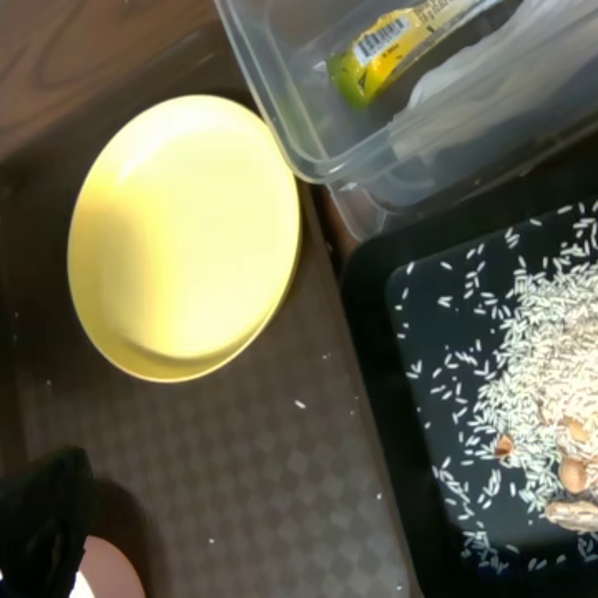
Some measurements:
Turning the picture 90 degrees anticlockwise into portrait, which half would hold the yellow plate at pixel (185, 230), the bottom or top? bottom
Suppose the arm on whichever side of the frame is closer handles the yellow plate at pixel (185, 230). Is that the left-side arm? yes
